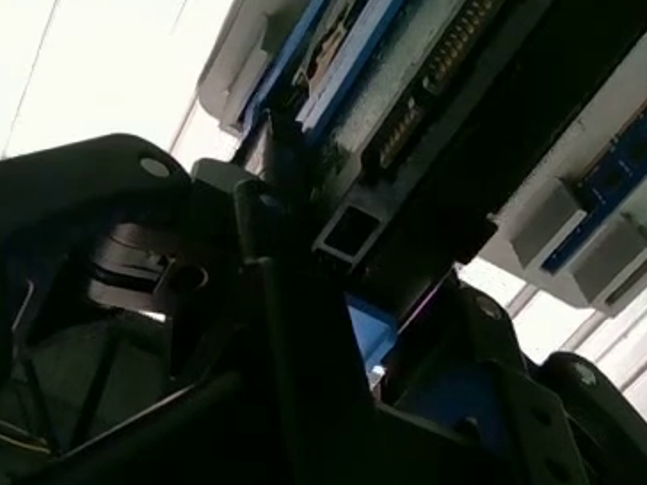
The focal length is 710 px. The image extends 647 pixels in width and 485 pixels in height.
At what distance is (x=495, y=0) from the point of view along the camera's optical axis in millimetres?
98

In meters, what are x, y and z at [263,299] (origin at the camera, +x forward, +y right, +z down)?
(0.089, -0.008, 0.007)

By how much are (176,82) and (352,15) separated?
0.466 ft

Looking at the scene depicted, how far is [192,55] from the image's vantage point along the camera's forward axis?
0.279 m

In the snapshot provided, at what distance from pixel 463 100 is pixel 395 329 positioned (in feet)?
0.133

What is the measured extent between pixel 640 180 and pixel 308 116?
0.580ft

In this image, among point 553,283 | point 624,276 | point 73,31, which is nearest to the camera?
point 73,31

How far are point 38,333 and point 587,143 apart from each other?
252 millimetres

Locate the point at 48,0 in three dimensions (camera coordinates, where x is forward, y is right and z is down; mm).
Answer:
(266, -106, -94)

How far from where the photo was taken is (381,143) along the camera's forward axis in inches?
4.37

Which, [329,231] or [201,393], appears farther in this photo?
[329,231]

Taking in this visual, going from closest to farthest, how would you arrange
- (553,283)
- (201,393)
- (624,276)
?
(201,393) → (624,276) → (553,283)

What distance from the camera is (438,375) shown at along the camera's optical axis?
0.382 ft

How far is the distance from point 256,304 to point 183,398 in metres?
0.017

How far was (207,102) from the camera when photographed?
0.930ft

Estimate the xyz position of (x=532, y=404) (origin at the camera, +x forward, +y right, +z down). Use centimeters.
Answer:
(9.7, 2.8, 2.2)

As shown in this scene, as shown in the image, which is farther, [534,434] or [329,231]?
[329,231]

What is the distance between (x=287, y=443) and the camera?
0.070 m

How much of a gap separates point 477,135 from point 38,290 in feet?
0.214

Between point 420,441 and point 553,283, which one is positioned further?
point 553,283

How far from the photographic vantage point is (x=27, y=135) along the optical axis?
0.297m

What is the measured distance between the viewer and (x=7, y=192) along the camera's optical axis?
8.7 cm

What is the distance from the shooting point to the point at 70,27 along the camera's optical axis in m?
0.272
